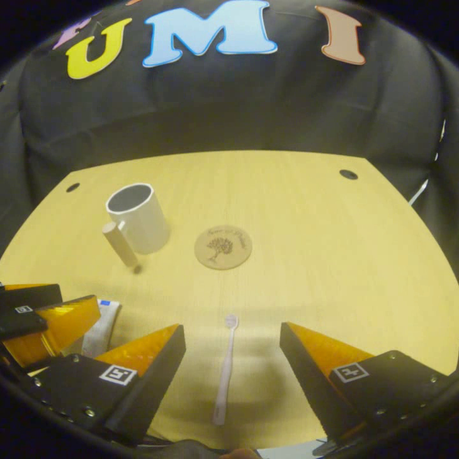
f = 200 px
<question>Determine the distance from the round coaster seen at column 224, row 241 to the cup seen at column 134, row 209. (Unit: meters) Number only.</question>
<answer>0.158</answer>
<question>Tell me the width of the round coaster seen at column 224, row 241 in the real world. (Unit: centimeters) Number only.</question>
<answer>9.3</answer>
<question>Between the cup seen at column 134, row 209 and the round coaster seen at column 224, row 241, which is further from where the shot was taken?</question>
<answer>round coaster</answer>
